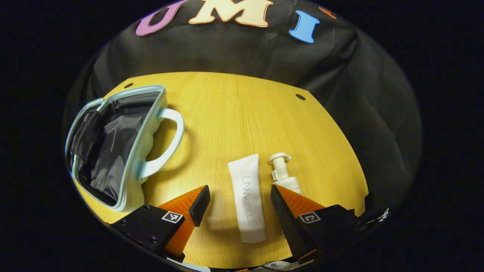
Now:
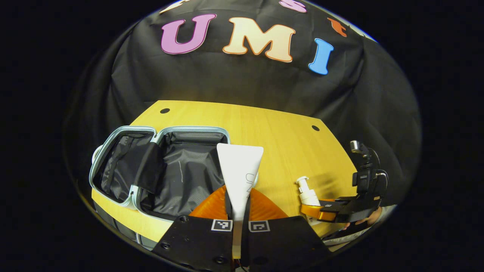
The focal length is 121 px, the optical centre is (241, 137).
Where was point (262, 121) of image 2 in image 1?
[229, 87]
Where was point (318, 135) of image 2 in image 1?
[303, 105]
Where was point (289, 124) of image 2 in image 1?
[265, 91]
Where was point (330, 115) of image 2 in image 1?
[319, 88]
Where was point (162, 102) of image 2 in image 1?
[130, 79]
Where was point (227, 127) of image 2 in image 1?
[181, 92]
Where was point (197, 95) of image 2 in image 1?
[163, 68]
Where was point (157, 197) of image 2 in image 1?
[92, 169]
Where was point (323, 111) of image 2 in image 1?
[310, 83]
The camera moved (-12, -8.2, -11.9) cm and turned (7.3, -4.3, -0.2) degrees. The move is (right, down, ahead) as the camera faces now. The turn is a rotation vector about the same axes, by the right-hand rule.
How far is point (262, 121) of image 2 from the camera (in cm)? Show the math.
In image 1: (229, 87)
Lens distortion: too large to triangulate
Estimated depth ≈ 59.5 cm
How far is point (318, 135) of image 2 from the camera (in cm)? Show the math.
In image 1: (303, 105)
Lens distortion: too large to triangulate
Estimated depth ≈ 57.7 cm
